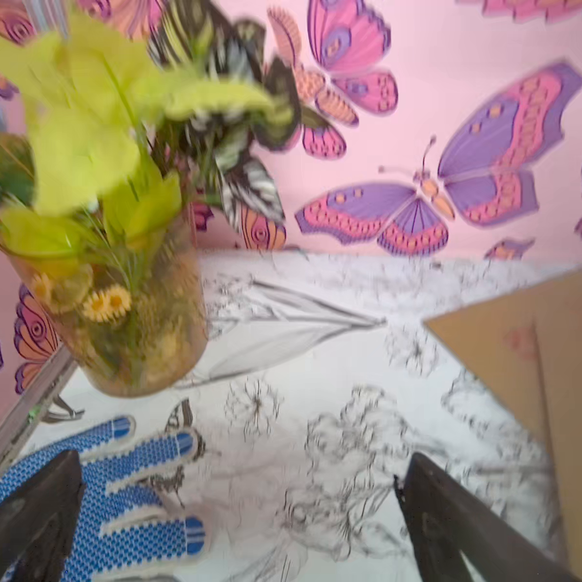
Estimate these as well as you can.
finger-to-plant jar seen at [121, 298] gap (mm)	181
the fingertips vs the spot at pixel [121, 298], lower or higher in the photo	lower
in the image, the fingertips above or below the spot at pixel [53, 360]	below
